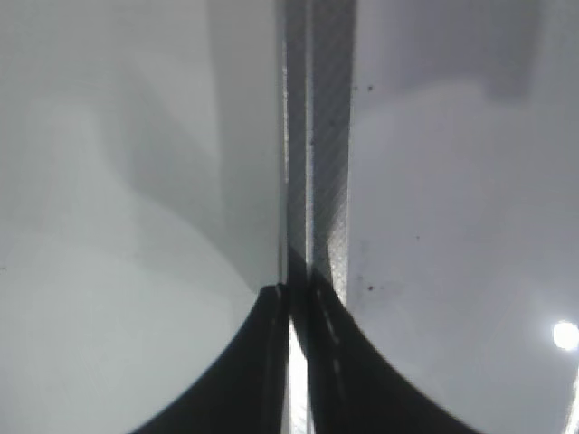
Which one is deeper in the image, the point at (81, 306) or the point at (137, 43)?
the point at (81, 306)

Depth of the point at (569, 308) from the viewer, in metres?
0.160 m

Tell me the distance from the viewpoint to the point at (420, 39). Use metres.
0.123 m

camera to the point at (50, 145) distance pls
Use metres.
0.126 m

Say whether the point at (12, 257) is located less than 0.09 m from the camera that shot this. Yes or no?
no

